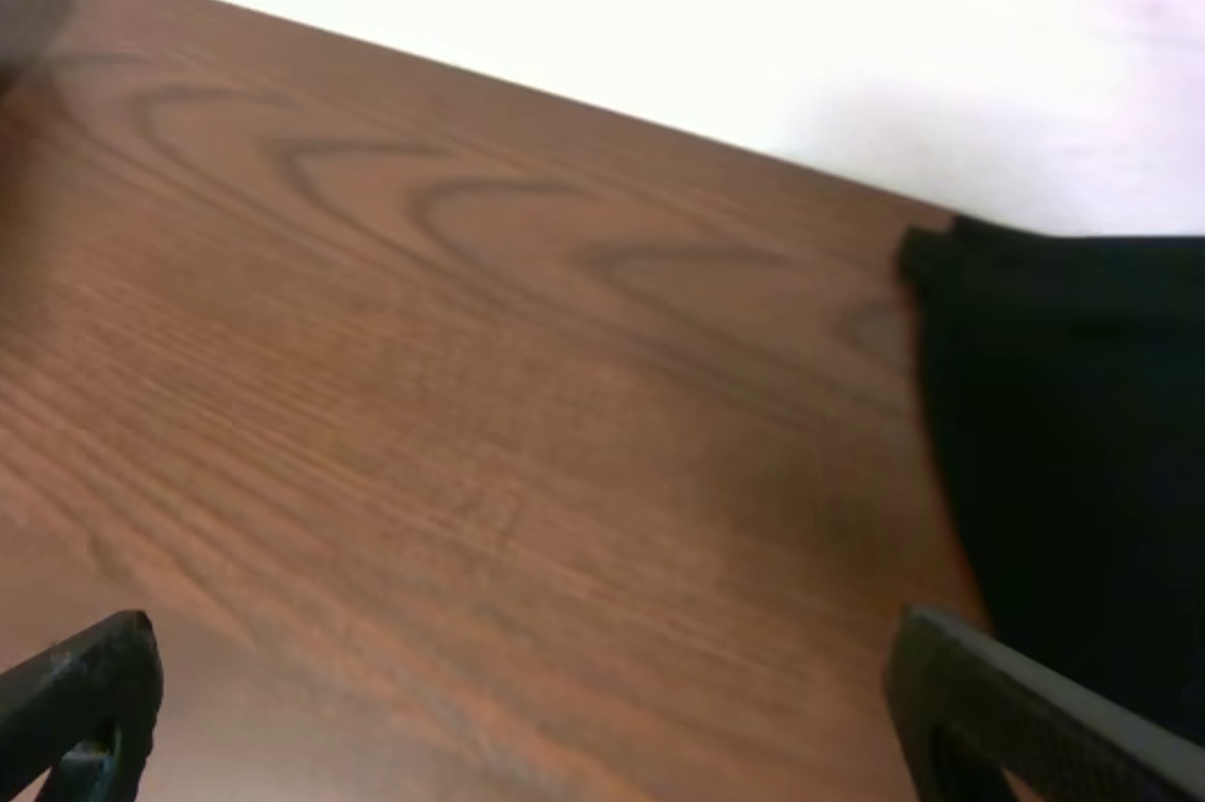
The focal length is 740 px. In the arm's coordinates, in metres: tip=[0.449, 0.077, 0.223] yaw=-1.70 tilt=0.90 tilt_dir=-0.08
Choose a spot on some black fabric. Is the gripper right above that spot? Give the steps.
Black fabric: pixel (1085, 330)
Where the gripper would land: (552, 737)
Offset right in the picture ≈ 0.262 m
Offset up in the picture ≈ 0.179 m
Picture right, in the arm's axes = (cos(yaw), sin(yaw)) = (cos(-1.70), sin(-1.70)) = (-0.129, -0.992)
Picture up, in the arm's axes = (-sin(yaw), cos(yaw)) = (0.992, -0.129)
Move = offset right · picture right + offset up · picture up = 0.262 · (-0.129, -0.992) + 0.179 · (0.992, -0.129) = (0.144, -0.283) m
Goal = tip + move = (0.449, 0.077) + (0.144, -0.283) = (0.593, -0.206) m
Length of the move = √(0.144² + (-0.283)²) = 0.318 m
Lined up (within 0.02 m)? 0.318 ≥ 0.02, so no
